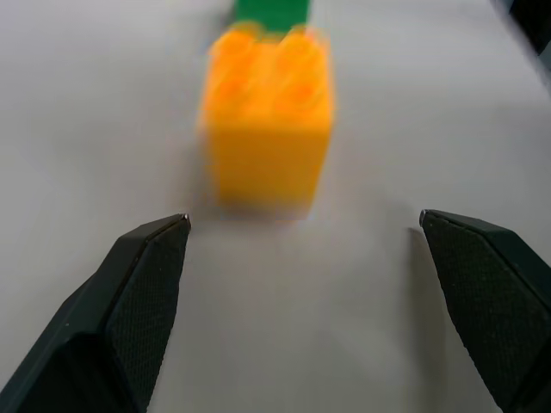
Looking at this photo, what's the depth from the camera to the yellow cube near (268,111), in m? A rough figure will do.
0.08
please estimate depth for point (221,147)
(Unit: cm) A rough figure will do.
8
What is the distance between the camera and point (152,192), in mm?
103
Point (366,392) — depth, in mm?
77
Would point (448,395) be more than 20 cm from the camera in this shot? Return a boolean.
false
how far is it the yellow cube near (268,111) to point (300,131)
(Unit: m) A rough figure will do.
0.01
